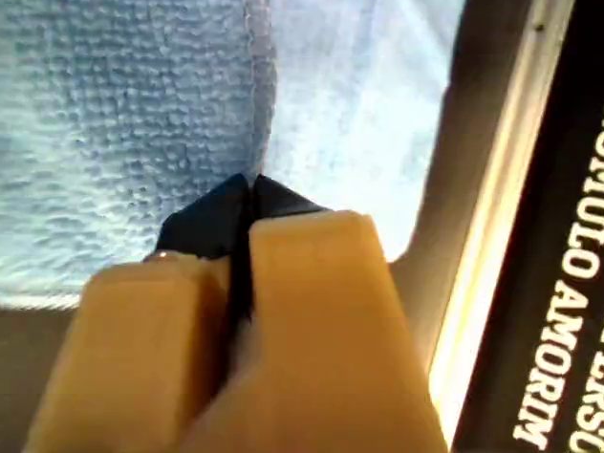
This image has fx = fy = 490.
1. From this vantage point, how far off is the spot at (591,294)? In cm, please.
I'd estimate 40.6 cm.
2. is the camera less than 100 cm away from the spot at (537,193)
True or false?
true
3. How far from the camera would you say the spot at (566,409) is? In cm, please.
Looks like 41.1 cm.
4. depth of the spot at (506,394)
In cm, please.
Its depth is about 44.2 cm.
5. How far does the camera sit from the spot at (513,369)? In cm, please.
The camera is 44.0 cm from the spot at (513,369).
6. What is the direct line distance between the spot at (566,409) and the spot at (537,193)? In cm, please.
About 19.0 cm.
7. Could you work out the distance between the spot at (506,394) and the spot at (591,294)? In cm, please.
11.8 cm or so.
